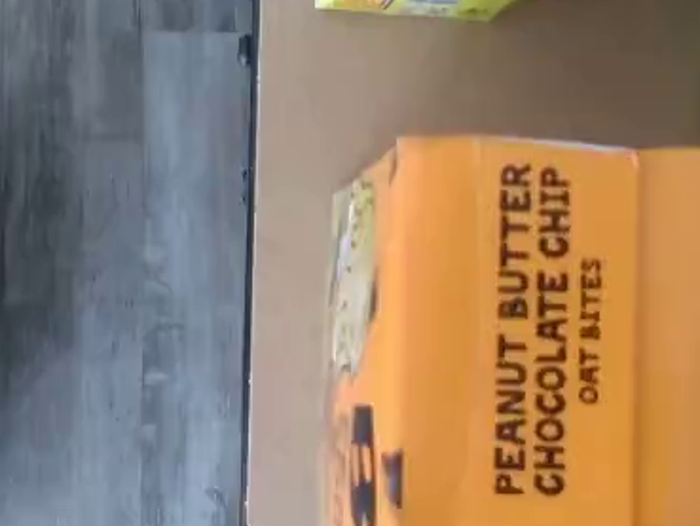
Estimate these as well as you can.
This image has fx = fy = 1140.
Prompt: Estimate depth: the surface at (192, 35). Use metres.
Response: ~1.016 metres

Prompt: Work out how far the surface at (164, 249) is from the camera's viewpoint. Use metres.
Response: ~1.016 metres

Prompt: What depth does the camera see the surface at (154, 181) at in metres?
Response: ~1.015 metres

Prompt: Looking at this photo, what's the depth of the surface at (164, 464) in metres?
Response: ~1.014 metres

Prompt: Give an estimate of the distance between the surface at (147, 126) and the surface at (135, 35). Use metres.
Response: ~0.083 metres

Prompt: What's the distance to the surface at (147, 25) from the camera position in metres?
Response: ~1.015 metres

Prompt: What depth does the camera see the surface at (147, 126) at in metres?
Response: ~1.015 metres

